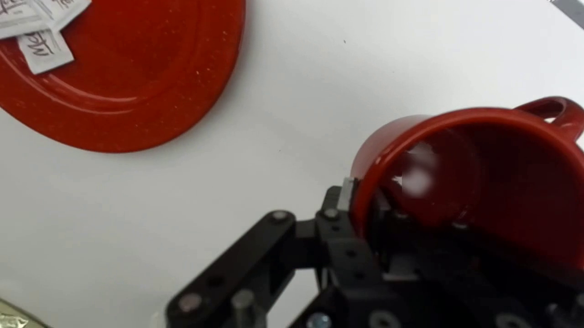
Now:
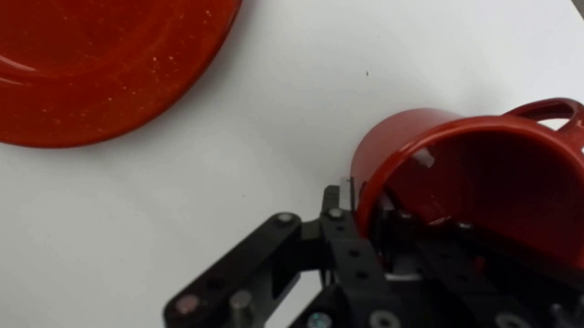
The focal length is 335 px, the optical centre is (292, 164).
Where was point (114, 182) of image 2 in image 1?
[190, 164]
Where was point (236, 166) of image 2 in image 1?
[269, 132]
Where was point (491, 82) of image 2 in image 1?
[437, 22]
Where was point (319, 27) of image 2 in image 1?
[302, 18]
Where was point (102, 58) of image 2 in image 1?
[162, 81]
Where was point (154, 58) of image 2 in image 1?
[197, 72]
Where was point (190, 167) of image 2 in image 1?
[238, 140]
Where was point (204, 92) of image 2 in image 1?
[234, 86]
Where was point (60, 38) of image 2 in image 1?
[132, 74]
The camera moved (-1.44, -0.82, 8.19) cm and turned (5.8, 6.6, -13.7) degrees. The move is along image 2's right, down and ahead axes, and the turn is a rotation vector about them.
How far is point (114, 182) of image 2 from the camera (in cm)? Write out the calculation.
Match in image 1: (190, 164)
Lens distortion: small
With the camera's turn undone = (190, 164) rotated by (-5.8, -6.6, 13.7) degrees = (145, 168)
Disparity in x = 145 − 114 = 31 px
Pixels from centre = 145 − 292 = -147 px
Depth = (focal length × move right − pixels from centre × move ahead) ÷ disparity = (335 × (-1.44) − (-147) × 8.19) ÷ 31 = (-482.4 − (-1203.93)) ÷ 31 = 721.53 ÷ 31 = 23.3 cm
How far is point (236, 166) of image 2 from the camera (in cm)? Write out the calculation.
Match in image 1: (269, 132)
Lens distortion: small
With the camera's turn undone = (269, 132) rotated by (-5.8, -6.6, 13.7) degrees = (235, 156)
Disparity in y = 156 − 166 = -10 px
Pixels from centre = 156 − 164 = -8 px
Depth = (focal length × move down − pixels from centre × move ahead) ÷ disparity = (335 × (-0.82) − (-8) × 8.19) ÷ (-10) = (-274.7 − (-65.52)) ÷ (-10) = -209.18 ÷ (-10) = 20.9 cm
